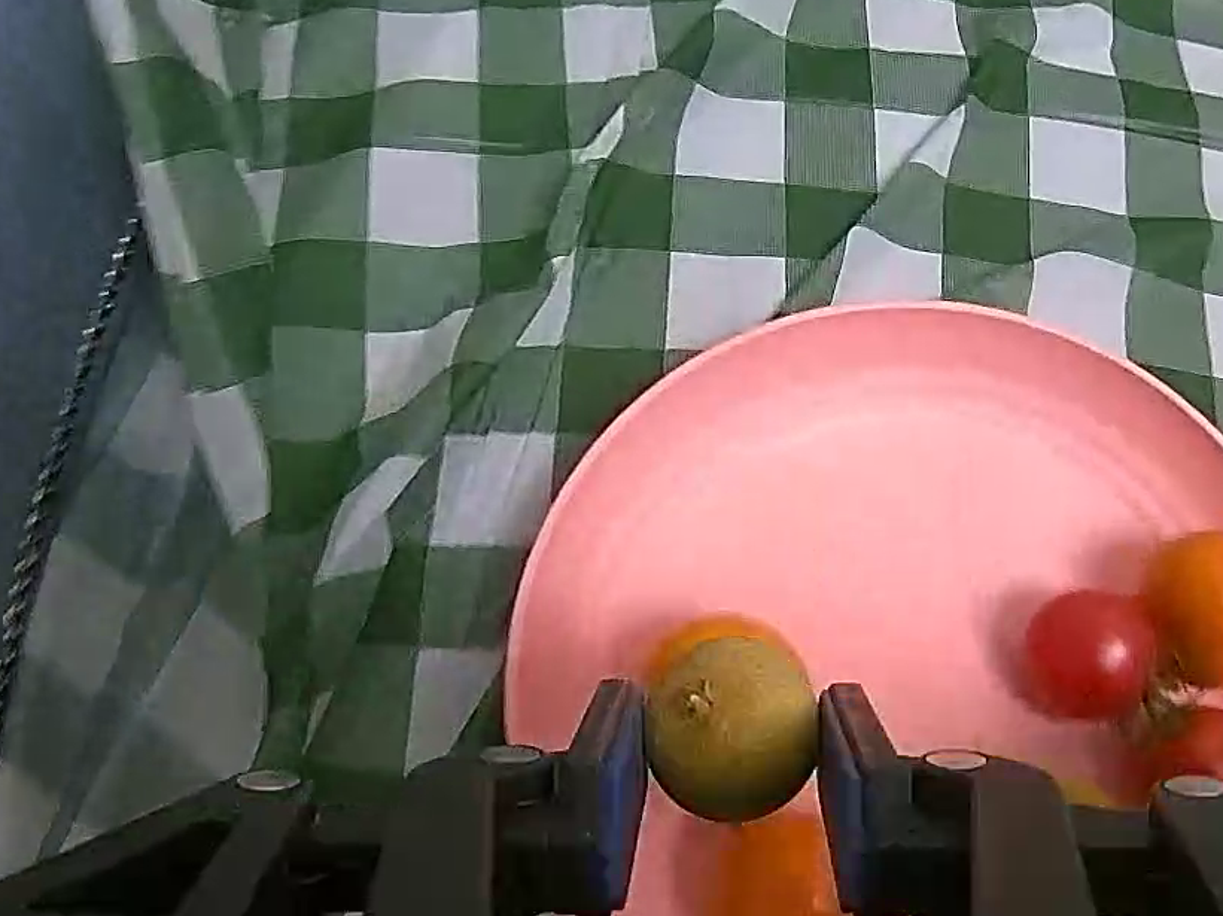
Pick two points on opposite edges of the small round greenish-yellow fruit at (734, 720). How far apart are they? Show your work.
Real size: about 2.0 cm
Opposite edges: (647, 725), (818, 717)
Size in the image = sqrt((818 - 647)^2 + (725 - 717)^2) = 171 px
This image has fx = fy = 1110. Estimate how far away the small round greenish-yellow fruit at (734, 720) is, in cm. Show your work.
Distance from the camera = focal length * real size / size in the image = 1110 * 2.0 / 171 = 13.0 cm
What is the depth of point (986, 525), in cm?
27.6
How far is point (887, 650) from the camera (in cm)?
26.1
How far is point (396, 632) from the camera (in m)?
0.25
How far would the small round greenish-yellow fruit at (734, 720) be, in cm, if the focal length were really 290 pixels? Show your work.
Distance from the camera = focal length * real size / size in the image = 290 * 2.0 / 171 = 3.4 cm
